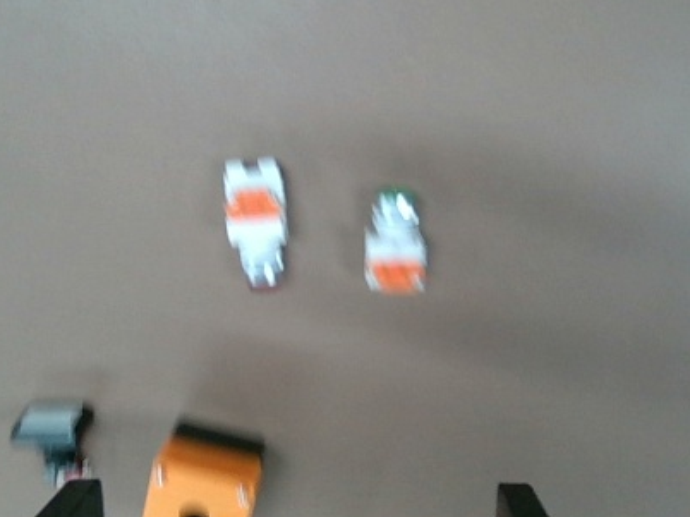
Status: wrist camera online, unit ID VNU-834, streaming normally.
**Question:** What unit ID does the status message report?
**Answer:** The unit ID is VNU-834.

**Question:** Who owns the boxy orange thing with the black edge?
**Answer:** Can't tell from a photo.

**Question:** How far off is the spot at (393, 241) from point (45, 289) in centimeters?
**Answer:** 25.5 centimeters

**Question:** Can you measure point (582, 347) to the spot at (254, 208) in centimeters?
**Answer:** 25.8 centimeters

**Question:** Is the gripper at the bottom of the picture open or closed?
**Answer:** It is open, with its dark fingers spread well apart.

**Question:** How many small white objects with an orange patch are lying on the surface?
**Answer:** Two.

